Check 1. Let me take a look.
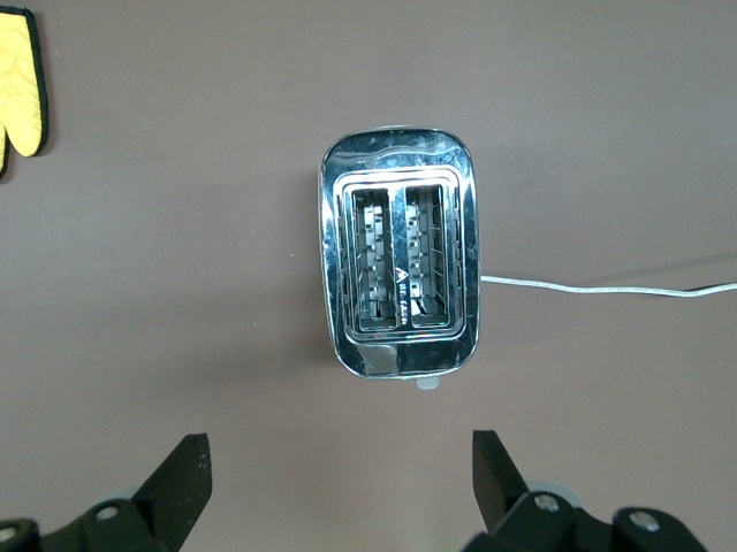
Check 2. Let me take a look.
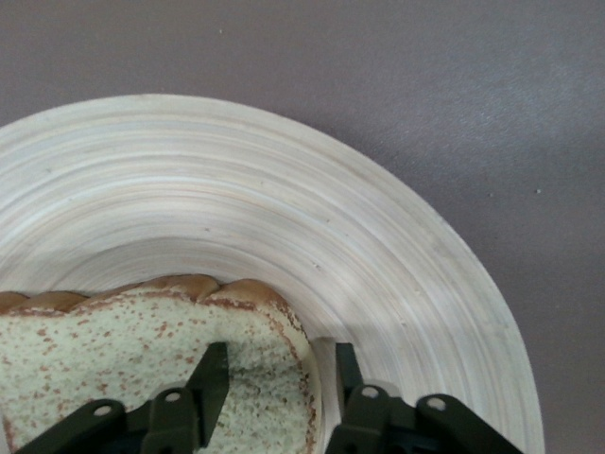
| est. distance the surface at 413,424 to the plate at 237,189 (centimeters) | 10.0 |
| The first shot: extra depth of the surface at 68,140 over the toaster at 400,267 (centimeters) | 15.7 |
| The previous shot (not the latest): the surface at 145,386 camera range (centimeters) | 63.9 |
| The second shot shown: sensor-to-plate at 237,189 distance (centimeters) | 14.3 |
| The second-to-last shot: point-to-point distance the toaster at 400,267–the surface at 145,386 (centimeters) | 44.1 |
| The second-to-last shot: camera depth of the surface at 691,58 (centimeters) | 57.9 |
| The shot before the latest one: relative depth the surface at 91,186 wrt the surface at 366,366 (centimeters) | 15.5 |
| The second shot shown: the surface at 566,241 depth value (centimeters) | 17.3 |
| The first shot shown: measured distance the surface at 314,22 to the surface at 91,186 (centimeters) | 37.3 |
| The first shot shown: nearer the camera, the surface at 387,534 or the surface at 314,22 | surface at 314,22 |
